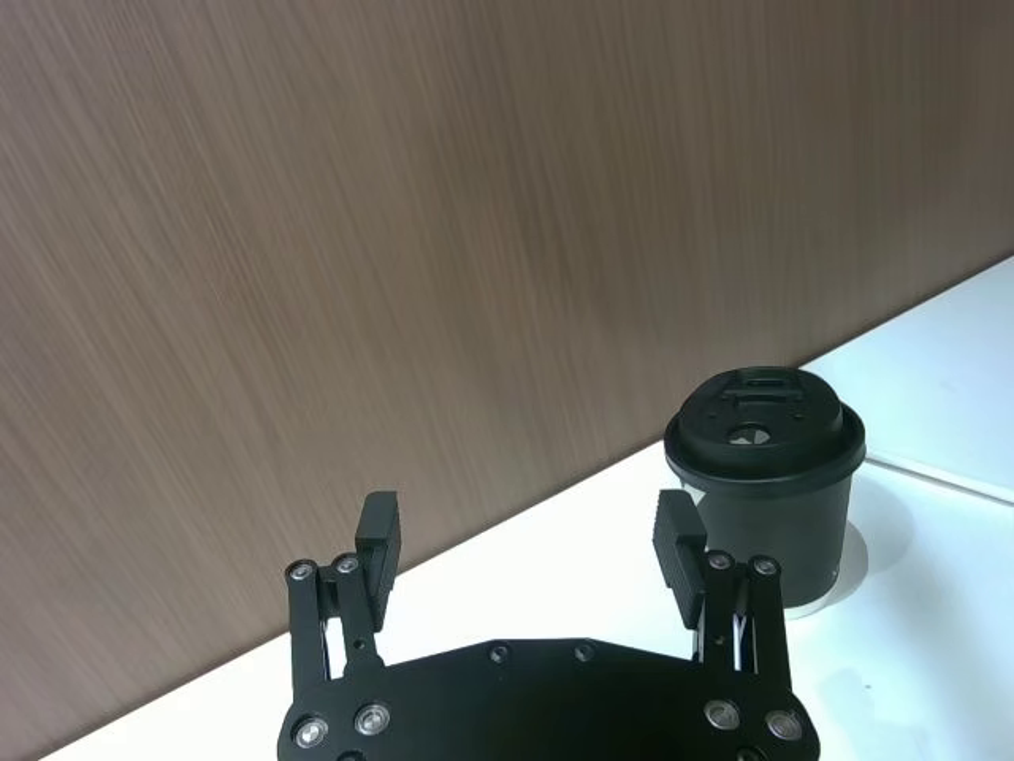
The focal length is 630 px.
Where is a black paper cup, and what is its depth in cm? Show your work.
Pixel: (766, 447)
Edge pixels: (687, 399), (845, 526)
Size in pixels = √((845 - 687)² + (526 - 399)²) = 203 px
Real size ≈ 9.1 cm
Depth = focal length · real size / size in pixels = 630 · 9.1 / 203 = 28.2 cm
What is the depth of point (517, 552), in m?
0.416
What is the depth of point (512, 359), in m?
0.412
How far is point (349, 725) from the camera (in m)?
0.115
